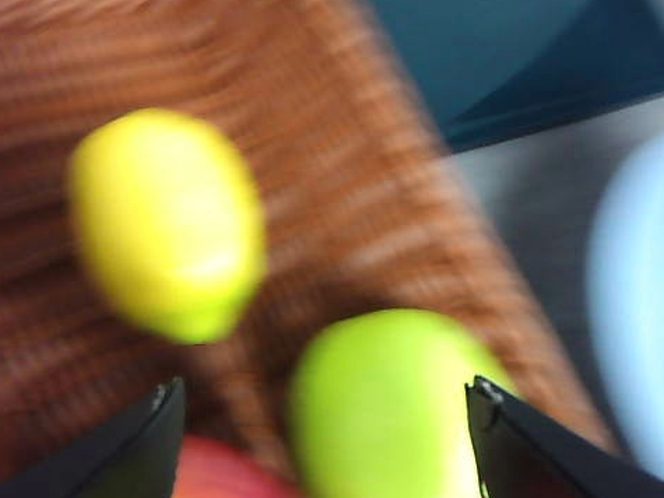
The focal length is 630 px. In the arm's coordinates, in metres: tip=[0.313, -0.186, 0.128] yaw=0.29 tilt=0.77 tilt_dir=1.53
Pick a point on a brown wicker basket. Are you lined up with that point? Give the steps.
Brown wicker basket: at (10, 74)
Going straight down, the gripper lands at: (239, 447)
Error right in the picture: about -0.095 m
Error up in the picture: about 0.137 m
Picture right, in the arm's axes = (cos(yaw), sin(yaw)) = (cos(0.29), sin(0.29)) = (0.958, 0.286)
Picture up, in the arm's axes = (-sin(yaw), cos(yaw)) = (-0.286, 0.958)
Move = error right * picture right + error up * picture up = -0.095 * (0.958, 0.286) + 0.137 * (-0.286, 0.958) = (-0.130, 0.104) m
Target = tip + move = (0.313, -0.186) + (-0.130, 0.104) = (0.183, -0.082) m
Distance to move = sqrt((-0.130)^2 + 0.104^2) = 0.166 m
Lined up (within 0.02 m)? 0.166 >= 0.02, so no
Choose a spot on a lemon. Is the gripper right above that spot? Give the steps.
Lemon: at (164, 220)
Going straight down, the gripper lands at: (239, 447)
Error right in the picture: about -0.035 m
Error up in the picture: about 0.062 m
Picture right, in the arm's axes = (cos(yaw), sin(yaw)) = (cos(0.29), sin(0.29)) = (0.958, 0.286)
Picture up, in the arm's axes = (-sin(yaw), cos(yaw)) = (-0.286, 0.958)
Move = error right * picture right + error up * picture up = -0.035 * (0.958, 0.286) + 0.062 * (-0.286, 0.958) = (-0.051, 0.049) m
Target = tip + move = (0.313, -0.186) + (-0.051, 0.049) = (0.262, -0.137) m
Distance to move = sqrt((-0.051)^2 + 0.049^2) = 0.071 m
Lined up (within 0.02 m)? 0.071 >= 0.02, so no
